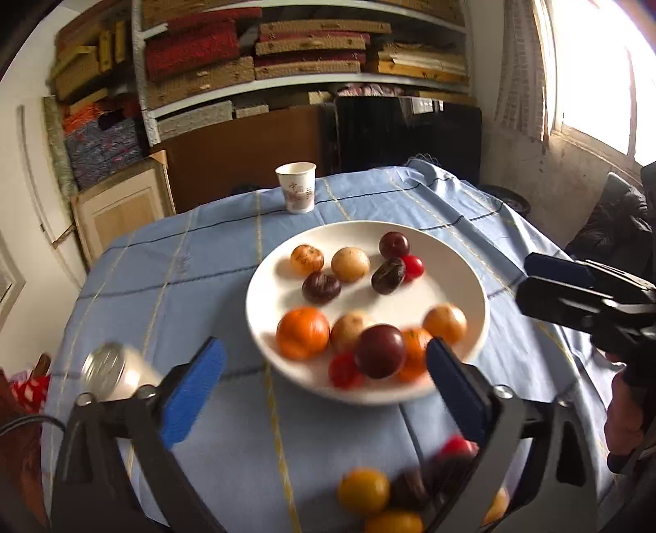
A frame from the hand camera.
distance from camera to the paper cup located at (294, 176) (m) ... 0.410
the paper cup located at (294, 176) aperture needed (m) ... 0.060
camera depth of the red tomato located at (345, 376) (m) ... 0.177
